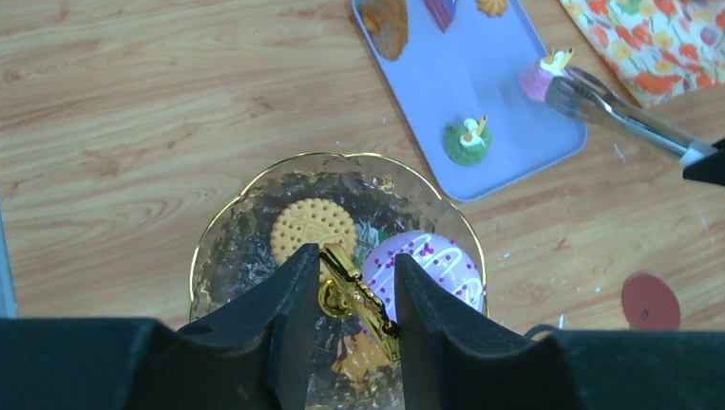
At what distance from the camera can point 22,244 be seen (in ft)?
1.346

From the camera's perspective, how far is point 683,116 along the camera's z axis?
1.881 ft

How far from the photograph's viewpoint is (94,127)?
442 millimetres

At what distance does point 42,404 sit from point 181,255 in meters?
0.440

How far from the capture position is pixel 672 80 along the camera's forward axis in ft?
1.738

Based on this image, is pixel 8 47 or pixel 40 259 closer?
pixel 40 259

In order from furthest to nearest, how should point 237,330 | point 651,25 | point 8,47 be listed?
1. point 651,25
2. point 8,47
3. point 237,330

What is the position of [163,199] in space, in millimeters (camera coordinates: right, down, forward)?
(-216, -6, 441)

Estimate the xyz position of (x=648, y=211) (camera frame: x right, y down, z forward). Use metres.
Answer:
(0.375, 0.008, 0.536)

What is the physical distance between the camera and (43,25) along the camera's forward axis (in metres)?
0.453

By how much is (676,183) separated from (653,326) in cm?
19.6

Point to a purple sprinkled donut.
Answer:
(429, 264)

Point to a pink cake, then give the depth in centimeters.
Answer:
[538,79], 44.2 centimeters

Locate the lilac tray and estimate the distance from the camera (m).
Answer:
(509,116), 0.526 m

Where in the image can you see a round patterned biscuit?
(311,227)

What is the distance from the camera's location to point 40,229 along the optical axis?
0.416 meters

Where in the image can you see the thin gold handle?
[357, 302]

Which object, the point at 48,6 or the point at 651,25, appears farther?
the point at 651,25

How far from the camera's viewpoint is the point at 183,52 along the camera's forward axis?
473 mm

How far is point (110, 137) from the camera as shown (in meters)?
0.443

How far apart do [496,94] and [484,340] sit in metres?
0.508

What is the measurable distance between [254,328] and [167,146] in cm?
43.4
